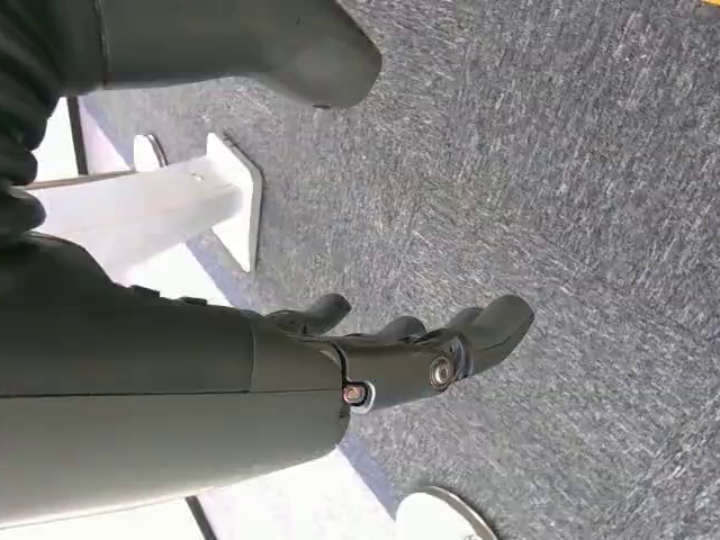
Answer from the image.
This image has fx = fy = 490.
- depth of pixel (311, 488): 139 centimetres
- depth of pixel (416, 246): 82 centimetres
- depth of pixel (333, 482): 127 centimetres
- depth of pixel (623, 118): 51 centimetres
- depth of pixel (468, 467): 85 centimetres
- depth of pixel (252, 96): 113 centimetres
